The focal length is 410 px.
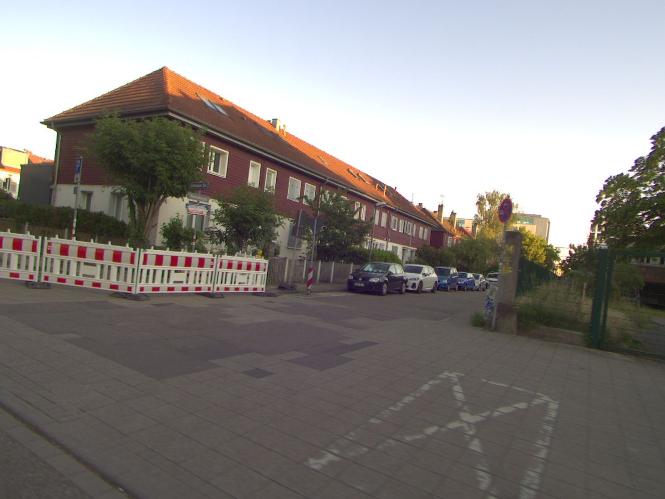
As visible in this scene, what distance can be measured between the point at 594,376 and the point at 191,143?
12764 mm

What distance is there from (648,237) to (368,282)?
26.9 meters

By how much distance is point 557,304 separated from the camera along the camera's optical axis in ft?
32.8

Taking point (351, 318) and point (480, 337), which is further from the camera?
point (351, 318)

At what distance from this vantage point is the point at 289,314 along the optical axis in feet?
31.7

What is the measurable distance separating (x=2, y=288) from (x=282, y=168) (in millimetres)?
15517

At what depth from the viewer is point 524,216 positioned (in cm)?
5963

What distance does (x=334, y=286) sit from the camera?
1953 cm

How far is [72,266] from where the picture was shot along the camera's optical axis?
11.8m

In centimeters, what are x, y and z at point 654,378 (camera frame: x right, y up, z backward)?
(544, -210, -689)

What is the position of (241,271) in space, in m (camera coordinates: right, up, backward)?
(-2.64, -0.62, -11.99)

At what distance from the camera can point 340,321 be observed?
31.6 ft

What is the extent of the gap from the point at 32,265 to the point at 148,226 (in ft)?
11.4

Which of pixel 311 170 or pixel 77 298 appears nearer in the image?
pixel 77 298

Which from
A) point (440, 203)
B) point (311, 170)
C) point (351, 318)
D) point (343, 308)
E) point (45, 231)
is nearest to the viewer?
point (351, 318)

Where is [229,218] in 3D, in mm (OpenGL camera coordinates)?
(-3744, 1068, -15155)

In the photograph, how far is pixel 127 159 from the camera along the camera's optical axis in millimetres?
13873

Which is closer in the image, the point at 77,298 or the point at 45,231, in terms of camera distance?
the point at 77,298

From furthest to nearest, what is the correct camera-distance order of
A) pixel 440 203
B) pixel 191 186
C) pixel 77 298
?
pixel 440 203 > pixel 191 186 > pixel 77 298

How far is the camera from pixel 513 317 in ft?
32.7

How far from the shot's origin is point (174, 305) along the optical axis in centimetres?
911

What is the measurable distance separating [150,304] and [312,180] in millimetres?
17452

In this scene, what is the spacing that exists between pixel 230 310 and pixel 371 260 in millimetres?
15617
